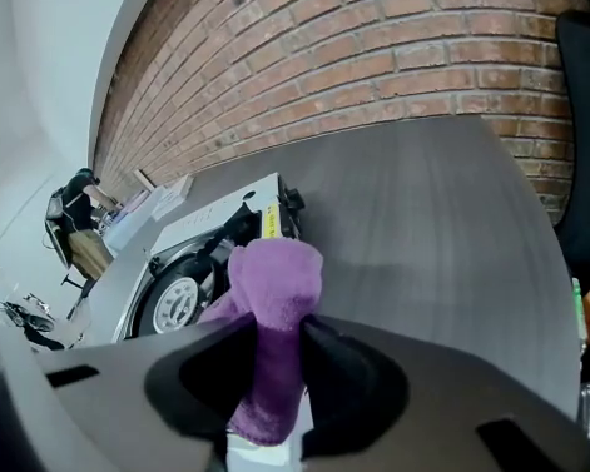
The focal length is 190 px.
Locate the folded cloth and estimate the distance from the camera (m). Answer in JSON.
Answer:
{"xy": [273, 282], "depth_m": 0.097}

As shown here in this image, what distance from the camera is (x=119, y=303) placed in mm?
380

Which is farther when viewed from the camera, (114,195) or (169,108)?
(114,195)

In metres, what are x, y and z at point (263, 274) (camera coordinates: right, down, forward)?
(-0.017, 0.021, 0.099)

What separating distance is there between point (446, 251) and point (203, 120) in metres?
0.84

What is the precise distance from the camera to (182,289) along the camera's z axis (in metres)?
0.19

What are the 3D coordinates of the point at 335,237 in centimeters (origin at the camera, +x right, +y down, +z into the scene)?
(5.7, 0.2, 26.6)

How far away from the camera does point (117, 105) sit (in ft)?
2.25

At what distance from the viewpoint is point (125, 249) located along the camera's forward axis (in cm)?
63.5

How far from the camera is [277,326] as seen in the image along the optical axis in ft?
0.30

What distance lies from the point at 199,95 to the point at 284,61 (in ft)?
1.20

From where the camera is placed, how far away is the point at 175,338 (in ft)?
0.21

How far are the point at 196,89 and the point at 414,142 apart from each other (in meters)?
0.71

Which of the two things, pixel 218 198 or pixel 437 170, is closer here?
pixel 437 170

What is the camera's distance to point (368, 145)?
384mm

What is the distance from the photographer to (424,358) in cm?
5.4

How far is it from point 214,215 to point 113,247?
1305 mm

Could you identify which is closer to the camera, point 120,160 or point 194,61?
point 194,61
